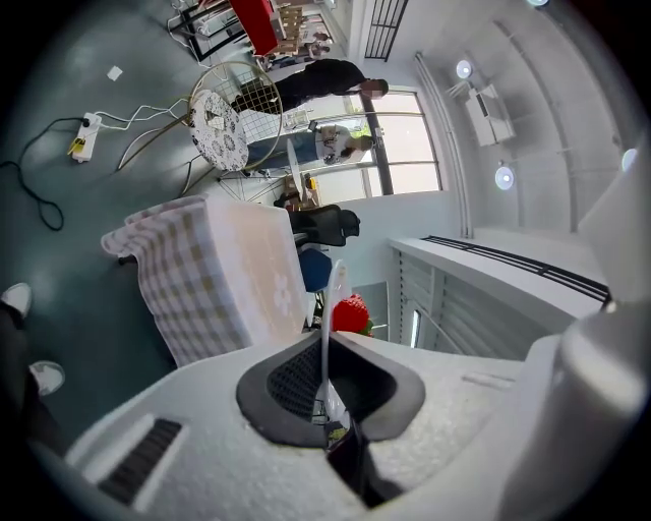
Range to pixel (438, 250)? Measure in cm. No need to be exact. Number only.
213
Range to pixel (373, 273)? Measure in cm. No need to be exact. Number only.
435
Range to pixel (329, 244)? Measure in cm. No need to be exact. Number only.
165
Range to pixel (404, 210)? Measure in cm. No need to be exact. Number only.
387
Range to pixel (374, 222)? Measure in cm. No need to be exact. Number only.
399
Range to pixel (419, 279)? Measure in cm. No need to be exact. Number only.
314
